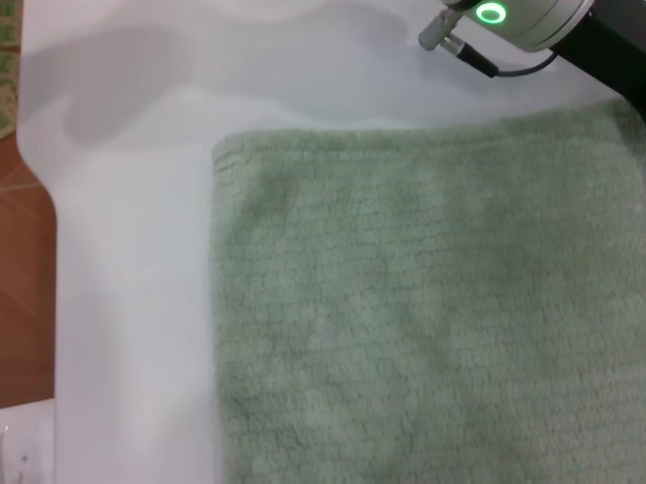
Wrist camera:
closer one? point [495, 118] / point [514, 347]
point [514, 347]
What's the distance to point [230, 443] from the camera position?
about 0.281 meters
How far is point [503, 193] from me, looking through this camera?
about 0.338 meters
How much is the distance from point [495, 118] to point [503, 193]?
about 0.054 meters
What's the distance from my viewpoint to point [421, 373]?
about 0.294 meters
Where along the depth axis is point [425, 222], counting from the camera?
about 0.329 meters
In this picture, how far from the camera is point [30, 81]?
about 0.373 meters
